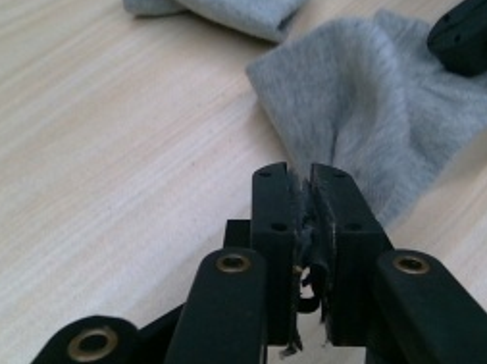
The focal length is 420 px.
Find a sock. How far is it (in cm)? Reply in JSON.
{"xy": [376, 114], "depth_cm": 13.0}
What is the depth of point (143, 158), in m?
0.160
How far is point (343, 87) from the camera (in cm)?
14.1
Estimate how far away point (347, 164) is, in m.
0.136
